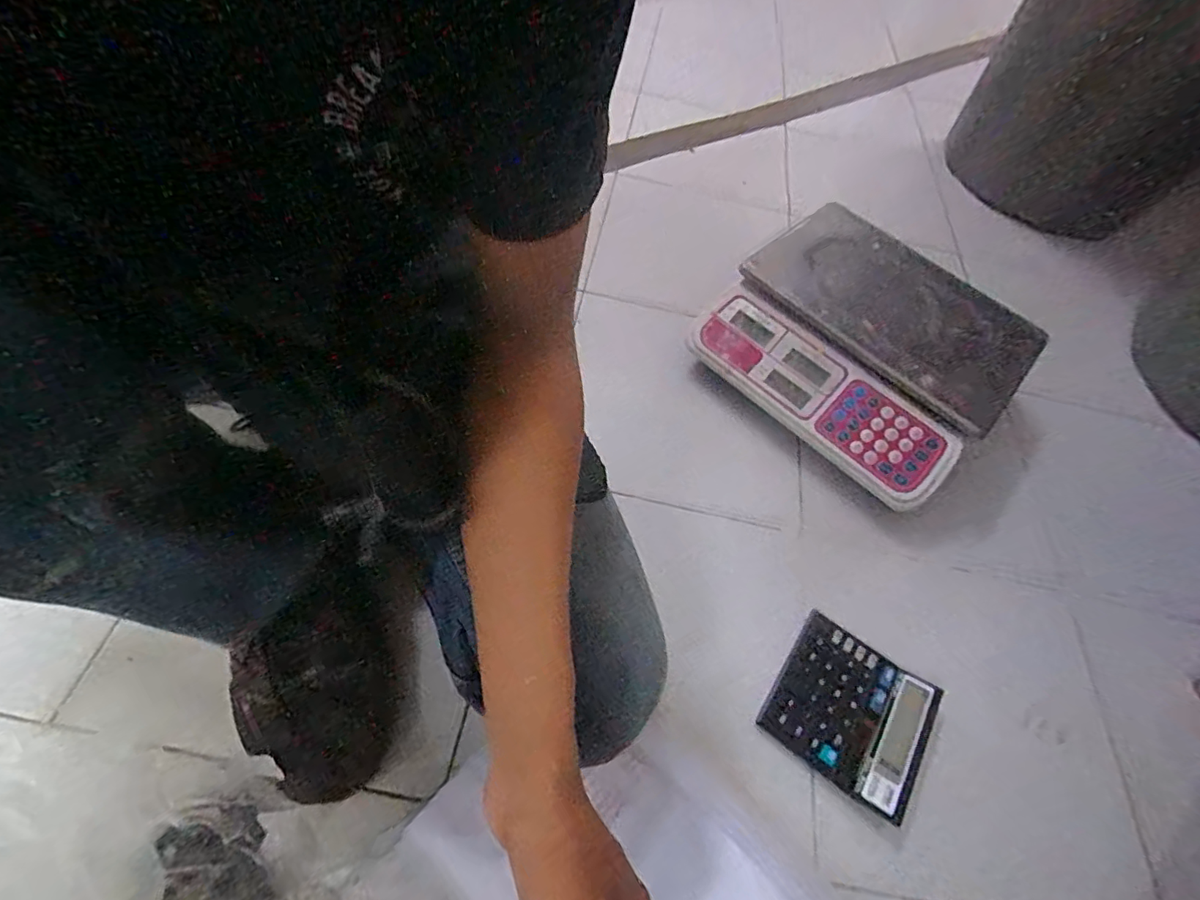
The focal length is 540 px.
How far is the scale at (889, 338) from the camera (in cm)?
67.7
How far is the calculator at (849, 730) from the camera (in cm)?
48.9
